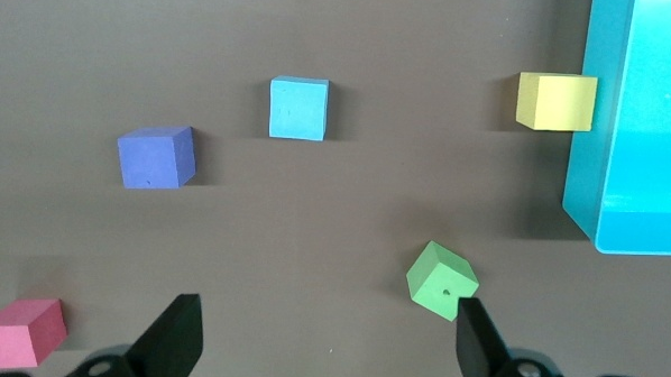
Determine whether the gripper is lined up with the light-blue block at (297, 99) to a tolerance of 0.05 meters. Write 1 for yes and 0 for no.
0
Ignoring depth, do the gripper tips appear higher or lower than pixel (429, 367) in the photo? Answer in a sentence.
In the photo, the gripper tips appear higher than pixel (429, 367).
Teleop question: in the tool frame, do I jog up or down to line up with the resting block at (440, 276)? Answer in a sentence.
To aim directly at the resting block at (440, 276), the end effector must shift, in its own frame, down.
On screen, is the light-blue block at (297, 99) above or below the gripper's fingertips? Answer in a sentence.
In the picture, the light-blue block at (297, 99) is above the gripper's fingertips.
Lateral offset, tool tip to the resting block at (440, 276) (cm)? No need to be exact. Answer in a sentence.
Centering the tool tip on the resting block at (440, 276) calls for a sideways translation of 11 centimeters to the right.
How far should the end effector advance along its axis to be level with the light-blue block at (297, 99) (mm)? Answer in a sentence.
Only counting the approach direction, the light-blue block at (297, 99) is forward of the fingertip plane by 316 millimeters.
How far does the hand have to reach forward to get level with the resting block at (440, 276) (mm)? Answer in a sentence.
Moving straight along its axis, the tool tip reaches the level of the resting block at (440, 276) after 341 millimeters.
